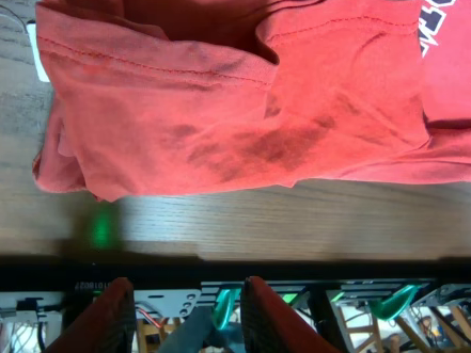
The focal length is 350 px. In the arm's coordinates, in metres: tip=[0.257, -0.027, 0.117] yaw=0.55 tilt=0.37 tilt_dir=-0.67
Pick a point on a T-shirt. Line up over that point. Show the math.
T-shirt: pixel (239, 84)
Where the gripper would land: (155, 60)
Gap right in the picture: about 0.036 m
Gap up in the picture: about 0.006 m (measured parallel to the ground, though from here the point appears below the landing spot)
Picture right, in the arm's axes = (cos(yaw), sin(yaw)) = (cos(0.55), sin(0.55)) = (0.853, 0.523)
Picture up, in the arm's axes = (-sin(yaw), cos(yaw)) = (-0.523, 0.853)
Move = gap right * picture right + gap up * picture up = 0.036 * (0.853, 0.523) + 0.006 * (-0.523, 0.853) = (0.028, 0.024) m
New position = tip + move = (0.257, -0.027) + (0.028, 0.024) = (0.285, -0.003) m
Length of the move = sqrt(0.028^2 + 0.024^2) = 0.037 m
Lined up to begin with (within 0.02 m)? 0.037 >= 0.02, so no
